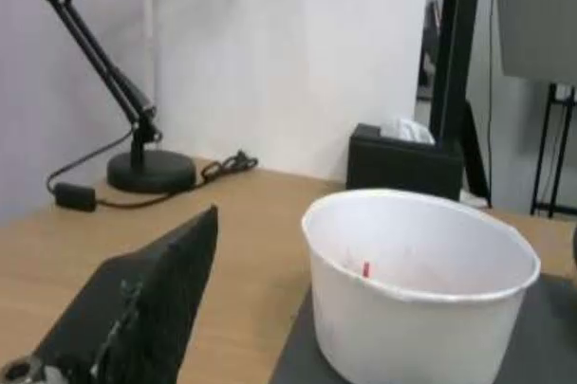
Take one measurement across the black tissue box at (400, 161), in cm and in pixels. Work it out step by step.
Physical span ≈ 19.9 cm
Edge pixels: (347, 155), (462, 168)
Span in the image = √((462 - 347)² + (168 - 155)²) = 116 px
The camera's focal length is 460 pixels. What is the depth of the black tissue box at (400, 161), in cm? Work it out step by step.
Distance = focal length · physical span / span in the image = 460 · 19.9 / 116 = 78.9 cm
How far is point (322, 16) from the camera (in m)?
0.882
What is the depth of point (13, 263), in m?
0.540
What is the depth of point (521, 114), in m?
2.779
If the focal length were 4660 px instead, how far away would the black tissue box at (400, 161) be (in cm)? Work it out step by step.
Distance = focal length · physical span / span in the image = 4660 · 19.9 / 116 = 799.4 cm
